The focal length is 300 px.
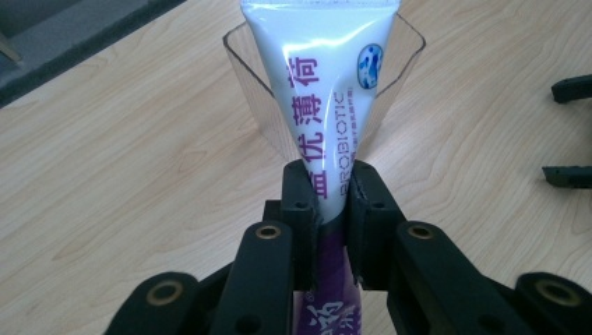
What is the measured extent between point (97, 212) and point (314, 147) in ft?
0.882

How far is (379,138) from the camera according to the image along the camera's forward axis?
0.966 feet

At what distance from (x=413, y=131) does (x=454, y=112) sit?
49 mm

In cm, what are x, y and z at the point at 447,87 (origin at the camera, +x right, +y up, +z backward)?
(15.8, 8.4, -31.6)

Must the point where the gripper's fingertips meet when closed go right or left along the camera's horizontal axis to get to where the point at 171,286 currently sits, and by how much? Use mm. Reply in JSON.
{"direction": "left", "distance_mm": 34}

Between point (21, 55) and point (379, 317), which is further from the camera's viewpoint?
point (21, 55)

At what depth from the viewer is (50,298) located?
246mm

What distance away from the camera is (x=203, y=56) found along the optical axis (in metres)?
0.338

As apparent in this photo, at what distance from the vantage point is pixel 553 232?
257 mm

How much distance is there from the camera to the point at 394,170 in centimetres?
28.1

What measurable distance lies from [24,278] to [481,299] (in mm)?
335

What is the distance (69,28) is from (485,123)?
1.469 m

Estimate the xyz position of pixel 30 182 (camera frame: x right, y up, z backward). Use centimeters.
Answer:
(-25.2, -1.4, -28.5)

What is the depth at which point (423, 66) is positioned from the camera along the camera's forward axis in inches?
12.87

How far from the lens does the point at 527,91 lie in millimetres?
312

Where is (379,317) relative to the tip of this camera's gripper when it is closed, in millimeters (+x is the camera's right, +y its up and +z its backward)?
(55, -110, -122)

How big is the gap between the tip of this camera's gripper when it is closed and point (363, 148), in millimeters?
187

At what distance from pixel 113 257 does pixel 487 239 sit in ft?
1.048

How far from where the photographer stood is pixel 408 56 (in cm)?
21.9

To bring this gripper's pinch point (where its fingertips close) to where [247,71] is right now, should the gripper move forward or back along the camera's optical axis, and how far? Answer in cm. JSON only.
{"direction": "forward", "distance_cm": 7.8}

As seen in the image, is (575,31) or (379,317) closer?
(379,317)

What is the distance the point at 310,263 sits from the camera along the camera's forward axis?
81 millimetres

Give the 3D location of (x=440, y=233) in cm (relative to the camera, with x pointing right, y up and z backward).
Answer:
(3.4, -1.6, -7.1)

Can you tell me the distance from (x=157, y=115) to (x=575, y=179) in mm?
384

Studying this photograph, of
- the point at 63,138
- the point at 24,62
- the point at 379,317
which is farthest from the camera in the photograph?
the point at 24,62

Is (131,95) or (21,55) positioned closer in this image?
(131,95)

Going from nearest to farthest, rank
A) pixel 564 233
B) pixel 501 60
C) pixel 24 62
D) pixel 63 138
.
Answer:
pixel 564 233 < pixel 63 138 < pixel 501 60 < pixel 24 62
